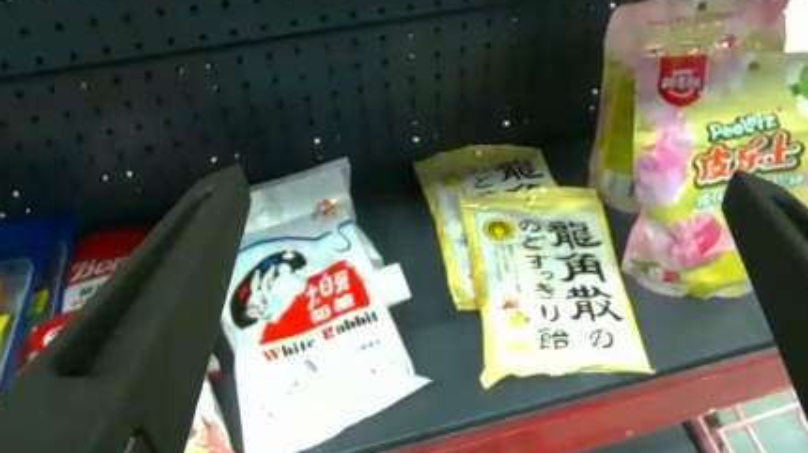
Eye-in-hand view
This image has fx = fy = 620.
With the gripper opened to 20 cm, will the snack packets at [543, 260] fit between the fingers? yes
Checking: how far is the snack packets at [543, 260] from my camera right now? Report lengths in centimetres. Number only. 52.7
